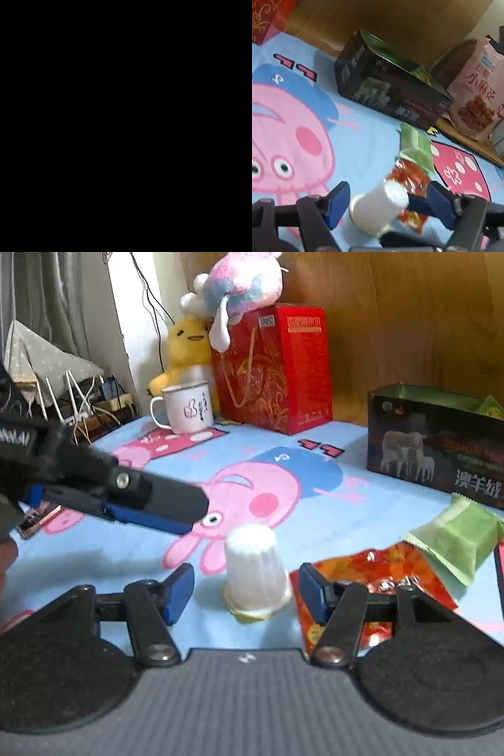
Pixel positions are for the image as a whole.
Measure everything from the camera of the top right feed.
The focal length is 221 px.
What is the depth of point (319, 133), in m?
0.235
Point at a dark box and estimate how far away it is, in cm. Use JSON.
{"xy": [386, 91], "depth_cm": 33.7}
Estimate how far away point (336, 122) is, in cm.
26.8
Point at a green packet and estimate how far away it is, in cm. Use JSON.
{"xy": [415, 147], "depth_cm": 30.7}
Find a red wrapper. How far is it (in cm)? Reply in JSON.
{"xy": [410, 180], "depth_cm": 26.6}
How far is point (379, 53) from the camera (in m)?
0.413
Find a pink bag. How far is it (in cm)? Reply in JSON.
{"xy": [483, 91], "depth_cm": 49.9}
